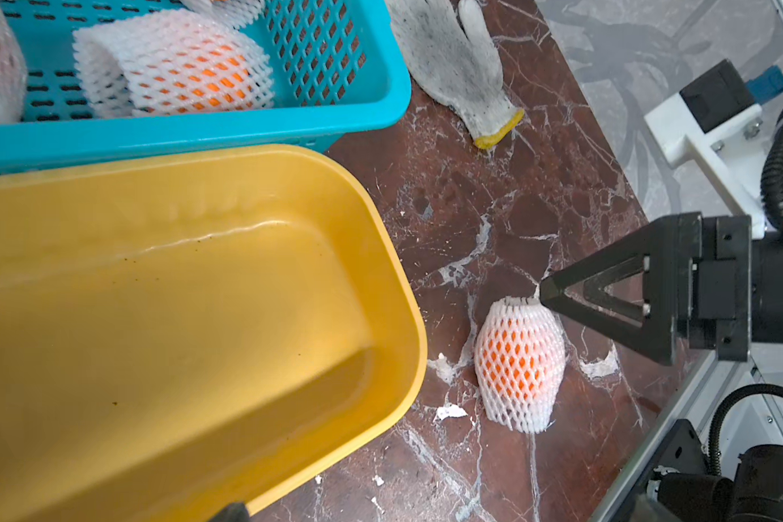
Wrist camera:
Prompt: If the yellow tray seen at (163,334) gets towed away from the middle of the image, which side goes first, left or right?
Response: left

Prompt: If this photo were flipped vertically, which side would the yellow tray seen at (163,334) be on, right or left?
Response: left

